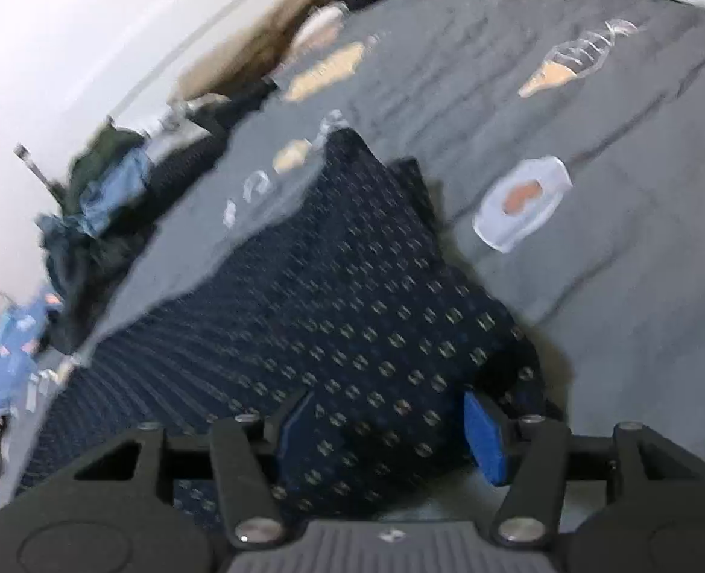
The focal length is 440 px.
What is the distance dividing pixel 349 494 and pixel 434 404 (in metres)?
0.048

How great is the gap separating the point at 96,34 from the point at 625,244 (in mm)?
2075

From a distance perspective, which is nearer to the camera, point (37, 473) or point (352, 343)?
point (352, 343)

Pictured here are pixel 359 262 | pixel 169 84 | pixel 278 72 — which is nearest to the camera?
pixel 359 262

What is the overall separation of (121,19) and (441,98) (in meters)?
1.759

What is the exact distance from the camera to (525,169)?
0.856 ft

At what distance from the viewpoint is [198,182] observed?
856 mm

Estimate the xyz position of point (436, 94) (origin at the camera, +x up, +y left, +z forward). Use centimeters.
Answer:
(19.8, -8.3, 42.8)

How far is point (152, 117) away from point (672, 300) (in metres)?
1.256

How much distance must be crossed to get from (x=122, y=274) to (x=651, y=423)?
2.533ft

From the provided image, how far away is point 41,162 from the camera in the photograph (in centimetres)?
173.3

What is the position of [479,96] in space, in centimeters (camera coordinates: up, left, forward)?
(17.0, -11.1, 36.4)

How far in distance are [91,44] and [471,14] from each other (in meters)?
1.739

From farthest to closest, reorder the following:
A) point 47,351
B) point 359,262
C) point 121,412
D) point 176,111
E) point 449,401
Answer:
point 176,111
point 47,351
point 121,412
point 359,262
point 449,401

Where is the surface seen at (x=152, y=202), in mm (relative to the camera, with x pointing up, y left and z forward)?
(172, 412, 849)

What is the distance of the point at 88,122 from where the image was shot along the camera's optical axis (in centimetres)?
167.0

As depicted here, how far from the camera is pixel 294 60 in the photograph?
1228 mm

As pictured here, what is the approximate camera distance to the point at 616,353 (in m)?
0.157

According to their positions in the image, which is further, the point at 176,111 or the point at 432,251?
the point at 176,111

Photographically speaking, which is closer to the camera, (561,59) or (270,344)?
(270,344)

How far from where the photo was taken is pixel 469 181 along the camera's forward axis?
29.5cm

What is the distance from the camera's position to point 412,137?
39.1cm

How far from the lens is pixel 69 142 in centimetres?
170.8
